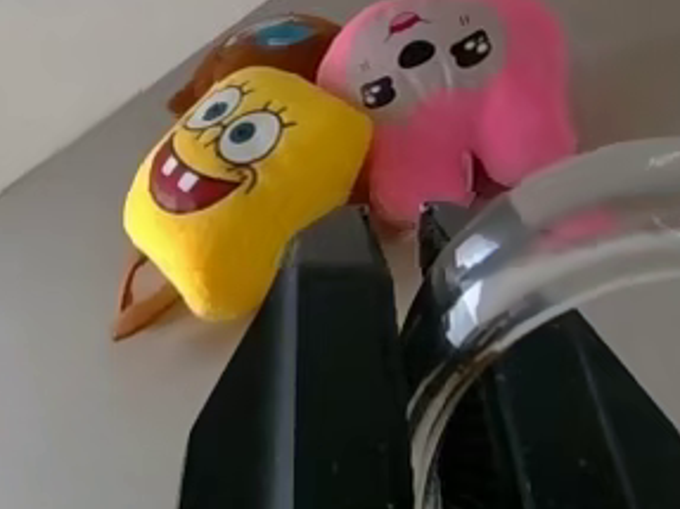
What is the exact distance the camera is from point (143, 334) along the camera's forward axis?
35.2 cm

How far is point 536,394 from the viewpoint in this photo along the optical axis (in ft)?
0.226

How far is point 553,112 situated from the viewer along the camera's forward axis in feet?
1.062

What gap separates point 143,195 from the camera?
0.344 m

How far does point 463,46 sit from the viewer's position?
330mm

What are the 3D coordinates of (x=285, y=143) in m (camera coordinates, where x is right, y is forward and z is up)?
(-0.019, 0.323, 0.039)

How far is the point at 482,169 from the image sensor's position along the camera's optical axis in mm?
338

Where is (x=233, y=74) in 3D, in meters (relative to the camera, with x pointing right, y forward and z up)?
(-0.042, 0.361, 0.071)

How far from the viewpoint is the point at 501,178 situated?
331 millimetres

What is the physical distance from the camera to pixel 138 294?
36.6 centimetres

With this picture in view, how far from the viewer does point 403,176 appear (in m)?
0.333

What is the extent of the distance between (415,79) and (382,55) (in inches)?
0.69

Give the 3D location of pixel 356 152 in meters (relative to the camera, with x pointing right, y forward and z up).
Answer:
(0.005, 0.328, 0.036)
